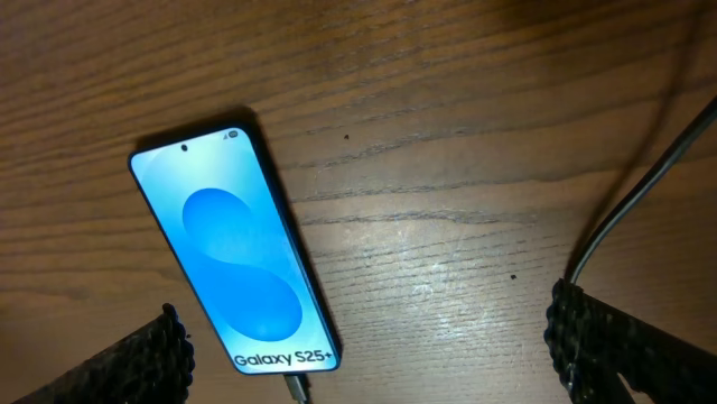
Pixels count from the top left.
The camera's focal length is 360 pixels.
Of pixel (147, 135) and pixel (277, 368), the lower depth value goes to pixel (147, 135).
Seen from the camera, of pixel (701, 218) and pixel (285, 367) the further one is pixel (285, 367).
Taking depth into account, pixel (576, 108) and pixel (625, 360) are 4.5 inches apart.
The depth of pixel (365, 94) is 6.4 inches.
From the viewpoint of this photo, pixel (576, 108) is 5.9 inches away.
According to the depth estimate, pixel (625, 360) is 2.7 inches from the camera.
